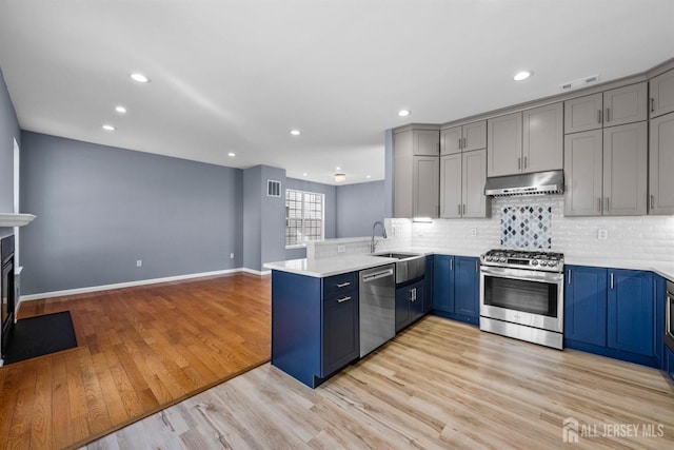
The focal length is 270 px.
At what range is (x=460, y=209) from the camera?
12.2 ft

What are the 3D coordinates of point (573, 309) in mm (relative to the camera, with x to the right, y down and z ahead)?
(2377, 847, 2758)

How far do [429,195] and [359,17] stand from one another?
250cm

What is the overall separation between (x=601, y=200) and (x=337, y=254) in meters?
2.87

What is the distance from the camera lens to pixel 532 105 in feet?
10.4

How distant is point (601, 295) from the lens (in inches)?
104

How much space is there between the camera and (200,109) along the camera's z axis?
3.40 m

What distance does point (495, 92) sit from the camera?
115 inches

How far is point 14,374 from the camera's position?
7.58ft

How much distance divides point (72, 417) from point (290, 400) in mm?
1428

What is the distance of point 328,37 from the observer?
2.10 m

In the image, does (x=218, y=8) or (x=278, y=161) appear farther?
(x=278, y=161)

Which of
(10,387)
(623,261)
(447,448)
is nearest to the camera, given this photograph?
(447,448)

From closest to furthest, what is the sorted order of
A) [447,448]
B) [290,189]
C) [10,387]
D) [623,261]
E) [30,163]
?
[447,448], [10,387], [623,261], [30,163], [290,189]

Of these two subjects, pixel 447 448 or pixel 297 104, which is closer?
pixel 447 448

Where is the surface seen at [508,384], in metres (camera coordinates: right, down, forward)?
(1.37, 1.28, 2.20)

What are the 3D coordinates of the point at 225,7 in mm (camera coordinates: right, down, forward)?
(-732, -1429, 1807)

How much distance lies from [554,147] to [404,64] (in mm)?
2023

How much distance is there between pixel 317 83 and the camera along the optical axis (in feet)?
9.17

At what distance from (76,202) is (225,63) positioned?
4348mm

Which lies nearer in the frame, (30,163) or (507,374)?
(507,374)

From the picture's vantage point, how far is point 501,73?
2566 millimetres

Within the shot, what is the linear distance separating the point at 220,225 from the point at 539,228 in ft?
20.7
